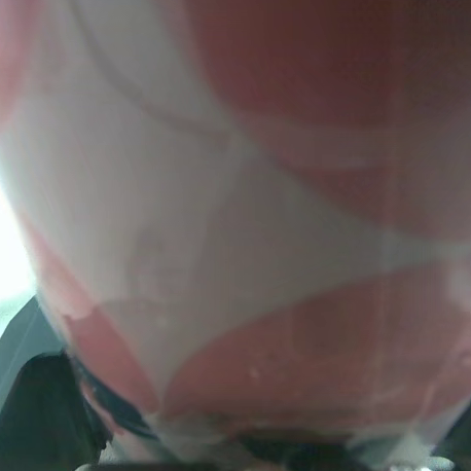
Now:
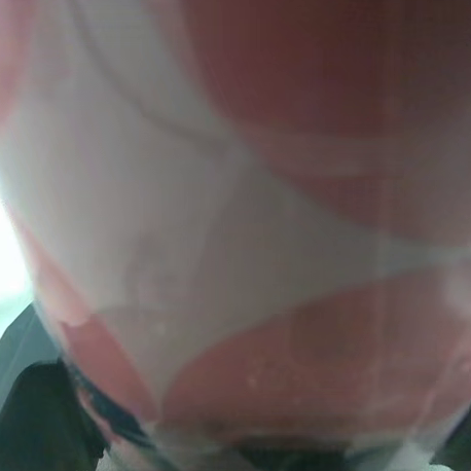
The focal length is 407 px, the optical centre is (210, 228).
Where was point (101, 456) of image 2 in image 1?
[104, 447]
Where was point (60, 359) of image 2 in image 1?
[63, 351]
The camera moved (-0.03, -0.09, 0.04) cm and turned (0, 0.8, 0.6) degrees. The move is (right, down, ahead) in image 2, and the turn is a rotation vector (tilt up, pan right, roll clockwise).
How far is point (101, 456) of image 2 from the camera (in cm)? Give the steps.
Same point in image 1: (104, 447)
Lens distortion: small
With the camera's turn undone = (104, 447) rotated by (0, -0.8, -0.6) degrees = (100, 449)
Parallax in y = 449 - 456 = -7 px, too small to triangulate
Depth: about 7.2 cm
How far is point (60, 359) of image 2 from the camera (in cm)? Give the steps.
Same point in image 1: (63, 351)
Lens distortion: small
With the camera's turn undone = (63, 351) rotated by (0, -0.8, -0.6) degrees = (58, 353)
Parallax in y = 353 - 359 = -6 px, too small to triangulate
Depth: about 6.6 cm
